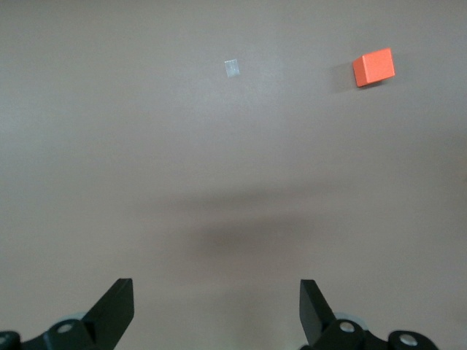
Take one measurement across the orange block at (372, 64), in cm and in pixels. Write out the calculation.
Physical size ≈ 5.1 cm
Edge pixels: (369, 53), (377, 81)
Apparent size = √((377 - 369)² + (81 - 53)²) = 29 px
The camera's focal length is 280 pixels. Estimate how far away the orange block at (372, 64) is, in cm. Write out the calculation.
Depth = focal length × physical size / apparent size = 280 × 5.1 / 29 = 49.2 cm
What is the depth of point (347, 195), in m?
0.58
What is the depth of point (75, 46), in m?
0.55
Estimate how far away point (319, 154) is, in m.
0.57
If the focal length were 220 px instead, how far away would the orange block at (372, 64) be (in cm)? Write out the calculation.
Depth = focal length × physical size / apparent size = 220 × 5.1 / 29 = 38.7 cm
